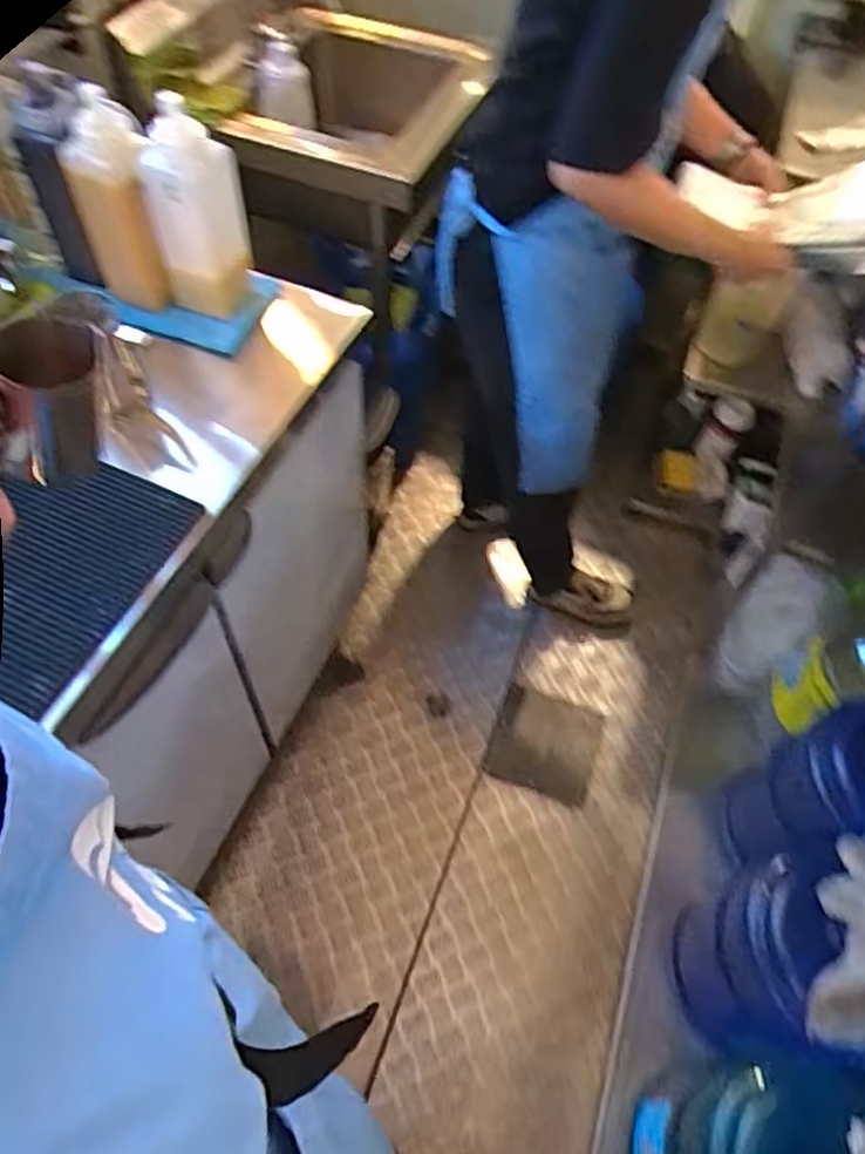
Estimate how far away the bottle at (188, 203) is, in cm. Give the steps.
Edges: (165, 90), (221, 318)
Physical span ≈ 26.3 cm
Span in the image = √((221 − 165)² + (318 − 90)²) = 235 px
Focal length ≈ 740 px
Depth = focal length × physical span ÷ span in the image = 740 × 26.3 ÷ 235 = 82.8 cm
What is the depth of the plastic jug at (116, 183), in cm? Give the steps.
Edges: (90, 83), (129, 304)
Physical span ≈ 24.9 cm
Span in the image = √((129 − 90)² + (304 − 83)²) = 224 px
Depth = focal length × physical span ÷ span in the image = 740 × 24.9 ÷ 224 = 82.3 cm
